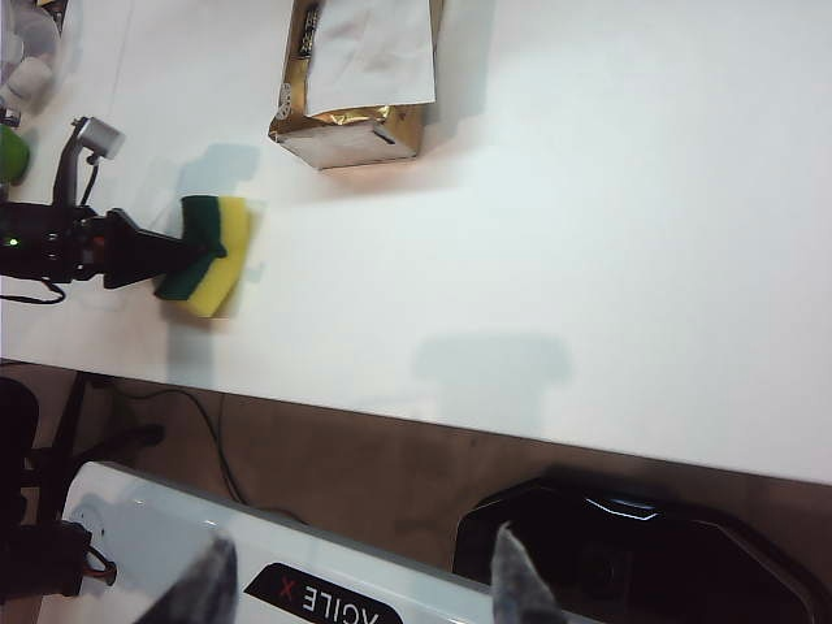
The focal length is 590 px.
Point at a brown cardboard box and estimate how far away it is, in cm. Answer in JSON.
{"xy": [345, 137], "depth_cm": 39.2}
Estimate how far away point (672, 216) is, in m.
0.303
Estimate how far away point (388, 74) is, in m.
0.368
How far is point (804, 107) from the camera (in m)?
0.278
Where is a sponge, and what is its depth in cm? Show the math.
Location: (215, 221)
Opposite edges: (190, 311), (223, 196)
Size in the image = sqrt((223 - 190)**2 + (311 - 196)**2) = 120 px
True size ~ 10.2 cm
Depth = focal length * true size / size in the image = 590 * 10.2 / 120 = 50.1 cm
